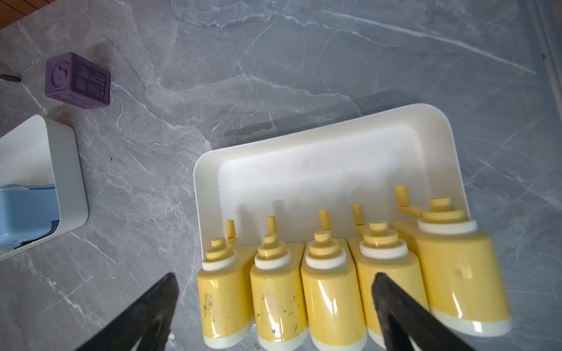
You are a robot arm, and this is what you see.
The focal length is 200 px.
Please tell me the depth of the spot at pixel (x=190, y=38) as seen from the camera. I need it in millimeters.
306 millimeters.
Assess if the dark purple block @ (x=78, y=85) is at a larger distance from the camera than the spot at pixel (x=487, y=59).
Yes.
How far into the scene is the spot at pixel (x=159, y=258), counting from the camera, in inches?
11.7 inches.
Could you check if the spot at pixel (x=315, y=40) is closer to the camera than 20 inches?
Yes.
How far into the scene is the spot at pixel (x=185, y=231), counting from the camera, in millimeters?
290 millimeters.
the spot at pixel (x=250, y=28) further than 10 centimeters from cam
Yes.
